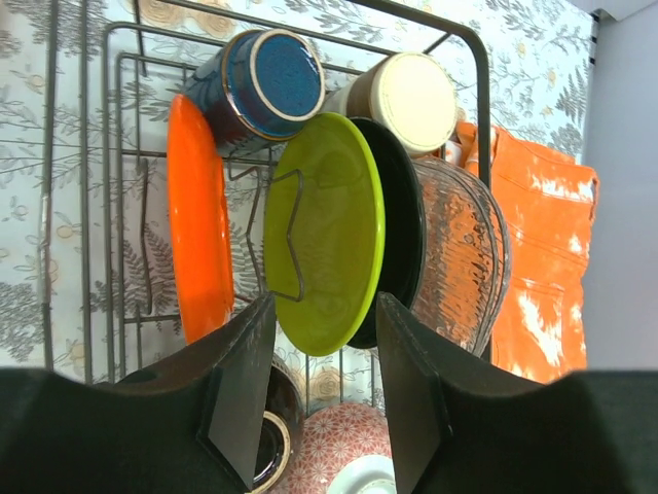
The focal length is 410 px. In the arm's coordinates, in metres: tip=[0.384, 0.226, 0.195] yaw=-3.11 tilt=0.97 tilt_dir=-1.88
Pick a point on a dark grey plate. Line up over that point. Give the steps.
Dark grey plate: pixel (403, 237)
Spot straight below the gripper: (226, 279)
Error right in the picture ≈ 0.062 m
Error up in the picture ≈ 0.027 m
Picture right, in the arm's axes = (cos(yaw), sin(yaw)) = (cos(-3.11), sin(-3.11)) = (-1.000, -0.032)
Picture up, in the arm's axes = (-sin(yaw), cos(yaw)) = (0.032, -1.000)
Move = error right * picture right + error up * picture up = 0.062 * (-1.000, -0.032) + 0.027 * (0.032, -1.000) = (-0.061, -0.029) m
New position = tip + move = (0.384, 0.226) + (-0.061, -0.029) = (0.323, 0.197) m
Distance to move = sqrt((-0.061)^2 + (-0.029)^2) = 0.068 m
Lined up to begin with (within 0.02 m)? 0.068 >= 0.02, so no
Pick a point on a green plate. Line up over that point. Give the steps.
Green plate: pixel (324, 226)
Spot straight below the gripper: (226, 279)
Error right in the picture ≈ 0.034 m
Error up in the picture ≈ 0.035 m
Picture right, in the arm's axes = (cos(yaw), sin(yaw)) = (cos(-3.11), sin(-3.11)) = (-1.000, -0.032)
Picture up, in the arm's axes = (-sin(yaw), cos(yaw)) = (0.032, -1.000)
Move = error right * picture right + error up * picture up = 0.034 * (-1.000, -0.032) + 0.035 * (0.032, -1.000) = (-0.033, -0.036) m
New position = tip + move = (0.384, 0.226) + (-0.033, -0.036) = (0.351, 0.190) m
Distance to move = sqrt((-0.033)^2 + (-0.036)^2) = 0.049 m
Lined up to begin with (within 0.02 m)? 0.049 >= 0.02, so no
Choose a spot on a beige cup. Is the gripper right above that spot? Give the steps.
Beige cup: pixel (406, 98)
Spot straight below the gripper: (226, 279)
Error right in the picture ≈ 0.090 m
Error up in the picture ≈ 0.117 m
Picture right, in the arm's axes = (cos(yaw), sin(yaw)) = (cos(-3.11), sin(-3.11)) = (-1.000, -0.032)
Picture up, in the arm's axes = (-sin(yaw), cos(yaw)) = (0.032, -1.000)
Move = error right * picture right + error up * picture up = 0.090 * (-1.000, -0.032) + 0.117 * (0.032, -1.000) = (-0.086, -0.120) m
New position = tip + move = (0.384, 0.226) + (-0.086, -0.120) = (0.298, 0.106) m
Distance to move = sqrt((-0.086)^2 + (-0.120)^2) = 0.148 m
Lined up (within 0.02 m)? 0.148 >= 0.02, so no
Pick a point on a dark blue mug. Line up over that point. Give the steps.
Dark blue mug: pixel (257, 82)
Spot straight below the gripper: (226, 279)
Error right in the picture ≈ -0.007 m, ignoring height (the point only appears right of the landing spot because of the viewpoint)
Error up in the picture ≈ 0.108 m
Picture right, in the arm's axes = (cos(yaw), sin(yaw)) = (cos(-3.11), sin(-3.11)) = (-1.000, -0.032)
Picture up, in the arm's axes = (-sin(yaw), cos(yaw)) = (0.032, -1.000)
Move = error right * picture right + error up * picture up = -0.007 * (-1.000, -0.032) + 0.108 * (0.032, -1.000) = (0.010, -0.108) m
New position = tip + move = (0.384, 0.226) + (0.010, -0.108) = (0.394, 0.118) m
Distance to move = sqrt(0.010^2 + (-0.108)^2) = 0.108 m
Lined up to begin with (within 0.02 m)? 0.108 >= 0.02, so no
